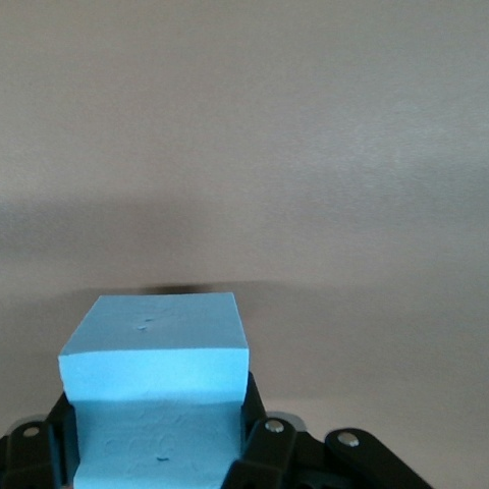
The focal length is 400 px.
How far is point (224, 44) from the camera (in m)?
0.191
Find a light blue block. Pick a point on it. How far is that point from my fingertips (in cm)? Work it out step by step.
Where the fingertips would meet: at (163, 389), depth ≈ 16.4 cm
Light blue block: at (153, 366), depth ≈ 12.4 cm
Forward = object depth - fingertip depth = 12.4 - 16.4 = -4.0 cm
Right of the fingertips ≈ 0.0 cm
Down from the fingertips ≈ -2.2 cm
Total distance = √(forward² + right² + down²) = √((-4.0)² + 0.0² + (-2.2)²) = 4.6 cm
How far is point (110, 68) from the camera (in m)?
0.195
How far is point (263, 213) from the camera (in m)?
0.202
